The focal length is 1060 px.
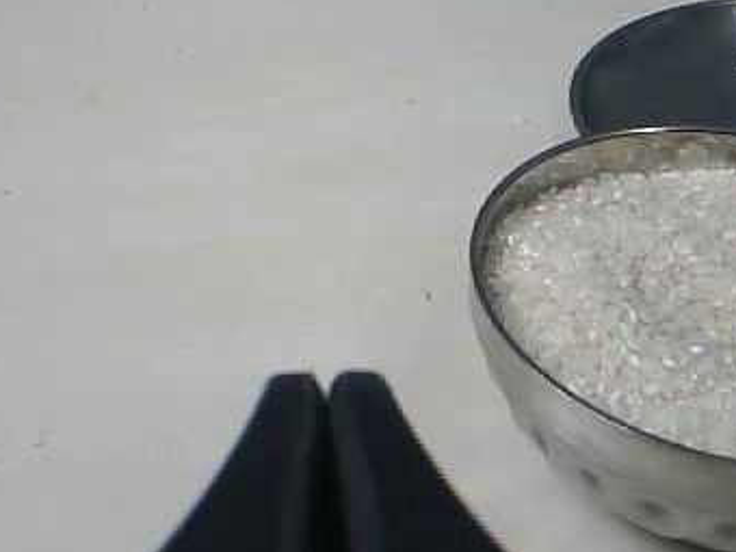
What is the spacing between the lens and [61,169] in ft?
1.46

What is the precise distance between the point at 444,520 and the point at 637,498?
0.20 metres

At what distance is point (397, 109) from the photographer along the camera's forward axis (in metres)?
0.48

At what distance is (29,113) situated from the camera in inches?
18.92

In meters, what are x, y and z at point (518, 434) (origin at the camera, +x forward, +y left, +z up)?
(0.337, -0.046, -0.048)

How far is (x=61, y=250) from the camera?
406 mm

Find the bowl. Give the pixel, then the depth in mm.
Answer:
(706, 490), 252 mm

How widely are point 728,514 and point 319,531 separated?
0.624 ft

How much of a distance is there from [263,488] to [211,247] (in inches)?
12.63

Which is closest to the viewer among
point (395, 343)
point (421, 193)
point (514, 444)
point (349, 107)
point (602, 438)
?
point (602, 438)

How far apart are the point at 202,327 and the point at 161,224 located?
2.49 inches

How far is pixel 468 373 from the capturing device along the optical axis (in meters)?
0.36

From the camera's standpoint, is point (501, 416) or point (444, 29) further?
point (444, 29)

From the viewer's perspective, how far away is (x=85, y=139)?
464 millimetres

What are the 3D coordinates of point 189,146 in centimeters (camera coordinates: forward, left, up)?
(45.9, 7.8, 5.7)

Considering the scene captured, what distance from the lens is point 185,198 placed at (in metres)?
0.43

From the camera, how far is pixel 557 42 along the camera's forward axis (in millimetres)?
525
